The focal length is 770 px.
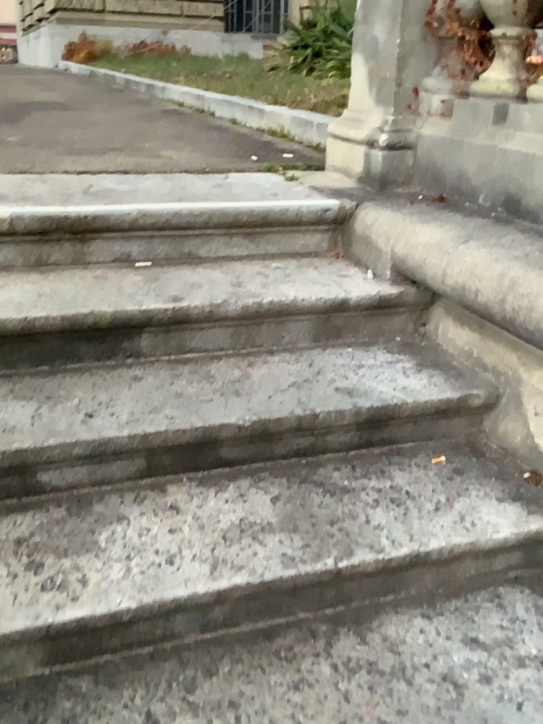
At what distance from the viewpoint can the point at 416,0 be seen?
219 cm

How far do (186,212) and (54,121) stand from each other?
2406 millimetres

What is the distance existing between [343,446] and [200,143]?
215 cm

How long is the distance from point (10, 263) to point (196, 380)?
580mm

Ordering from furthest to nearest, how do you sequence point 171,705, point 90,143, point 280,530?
point 90,143 → point 280,530 → point 171,705

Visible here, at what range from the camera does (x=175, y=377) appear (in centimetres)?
174

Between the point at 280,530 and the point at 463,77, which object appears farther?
the point at 463,77

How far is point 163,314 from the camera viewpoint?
5.83 feet

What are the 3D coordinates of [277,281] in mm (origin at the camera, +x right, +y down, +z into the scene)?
(15, -202, 1957)

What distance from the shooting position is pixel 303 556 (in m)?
1.37

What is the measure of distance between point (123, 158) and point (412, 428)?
183cm

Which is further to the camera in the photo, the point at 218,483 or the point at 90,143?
the point at 90,143

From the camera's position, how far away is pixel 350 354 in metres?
1.89

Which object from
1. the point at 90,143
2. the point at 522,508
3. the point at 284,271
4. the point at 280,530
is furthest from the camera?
the point at 90,143

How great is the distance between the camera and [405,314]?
1.99 meters

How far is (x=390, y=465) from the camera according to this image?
1.68m

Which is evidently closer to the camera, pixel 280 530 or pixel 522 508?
pixel 280 530

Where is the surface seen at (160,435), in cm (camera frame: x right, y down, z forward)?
(-22, 14, 151)

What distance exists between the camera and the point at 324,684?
50.4 inches

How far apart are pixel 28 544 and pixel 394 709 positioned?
2.26 ft

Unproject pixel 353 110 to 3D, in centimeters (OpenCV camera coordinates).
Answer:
(27, -81, 249)

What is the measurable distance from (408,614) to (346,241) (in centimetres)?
109

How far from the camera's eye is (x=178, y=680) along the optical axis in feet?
4.17
